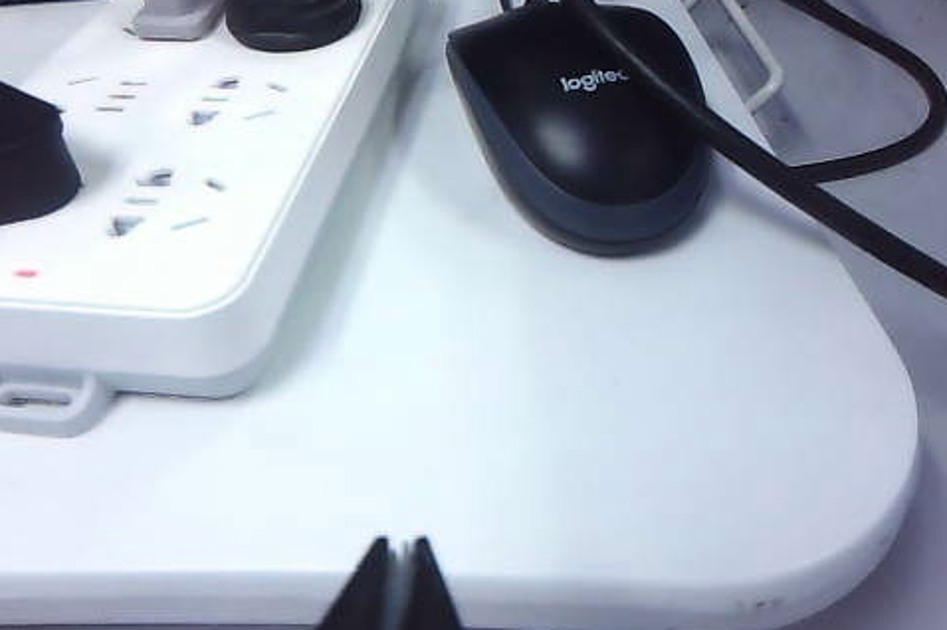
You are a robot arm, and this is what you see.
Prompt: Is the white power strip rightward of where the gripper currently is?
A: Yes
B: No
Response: B

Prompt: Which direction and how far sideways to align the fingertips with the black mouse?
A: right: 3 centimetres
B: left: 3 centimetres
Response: A

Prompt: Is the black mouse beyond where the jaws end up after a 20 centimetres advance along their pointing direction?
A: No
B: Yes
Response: A

